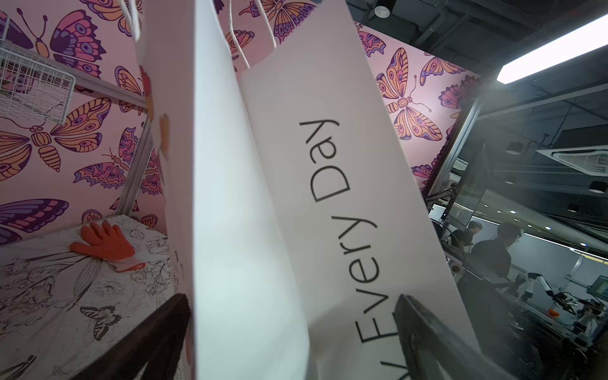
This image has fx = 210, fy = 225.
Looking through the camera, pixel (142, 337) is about 2.7in away.
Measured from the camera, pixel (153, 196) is 31.7in away.
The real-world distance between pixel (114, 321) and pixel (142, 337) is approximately 21.0in.
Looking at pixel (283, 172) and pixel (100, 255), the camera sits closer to pixel (283, 172).
